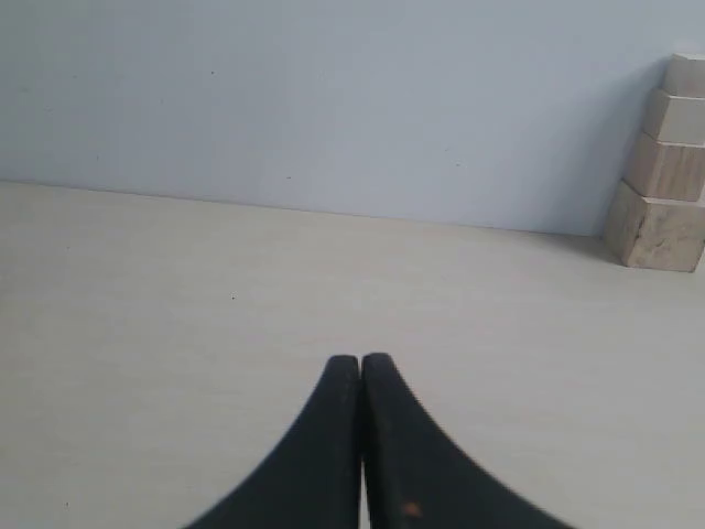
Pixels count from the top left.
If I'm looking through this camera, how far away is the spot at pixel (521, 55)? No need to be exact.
roughly 23 inches
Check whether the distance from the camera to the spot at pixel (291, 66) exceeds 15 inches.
yes
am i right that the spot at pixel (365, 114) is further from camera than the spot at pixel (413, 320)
yes
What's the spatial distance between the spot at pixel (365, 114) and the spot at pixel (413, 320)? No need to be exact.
roughly 10 inches
